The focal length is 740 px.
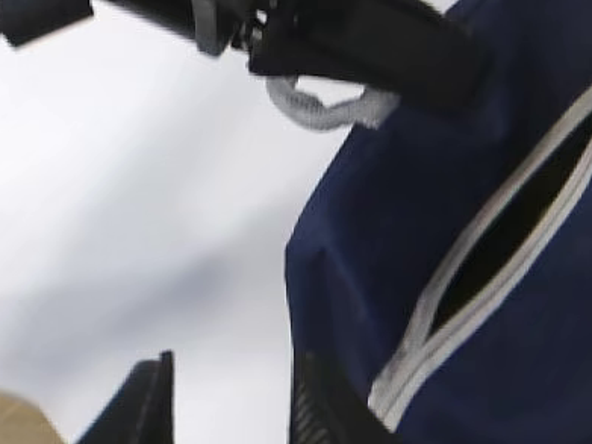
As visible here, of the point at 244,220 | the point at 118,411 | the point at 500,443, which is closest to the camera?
the point at 118,411

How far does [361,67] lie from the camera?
242mm

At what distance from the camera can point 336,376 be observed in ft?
0.36

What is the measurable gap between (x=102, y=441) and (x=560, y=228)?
0.17 m

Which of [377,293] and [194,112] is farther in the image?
[194,112]

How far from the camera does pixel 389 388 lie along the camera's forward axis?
0.766 ft

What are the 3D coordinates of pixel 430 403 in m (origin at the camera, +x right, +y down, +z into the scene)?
(0.040, 0.054, 0.223)

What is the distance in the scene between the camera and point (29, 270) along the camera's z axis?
0.48 metres

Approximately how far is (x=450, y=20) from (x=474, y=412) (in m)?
0.12

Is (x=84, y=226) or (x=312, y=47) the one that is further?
(x=84, y=226)

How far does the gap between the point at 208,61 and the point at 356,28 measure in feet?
1.09

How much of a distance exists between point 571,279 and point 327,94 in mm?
321

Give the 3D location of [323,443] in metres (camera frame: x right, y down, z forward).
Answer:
(0.003, 0.028, 0.093)

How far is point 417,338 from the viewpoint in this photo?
0.23 metres

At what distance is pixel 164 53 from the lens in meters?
0.57

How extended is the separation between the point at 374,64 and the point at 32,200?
34.5 centimetres

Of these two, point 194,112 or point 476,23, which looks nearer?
point 476,23

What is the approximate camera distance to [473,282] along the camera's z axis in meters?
0.24

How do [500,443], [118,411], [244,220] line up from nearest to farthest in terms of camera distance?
[118,411]
[500,443]
[244,220]

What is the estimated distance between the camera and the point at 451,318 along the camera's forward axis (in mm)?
230

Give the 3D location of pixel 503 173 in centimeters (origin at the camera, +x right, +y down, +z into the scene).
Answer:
(6.7, -1.6, 25.0)

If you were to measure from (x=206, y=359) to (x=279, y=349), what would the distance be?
44mm

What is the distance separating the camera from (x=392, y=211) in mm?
243
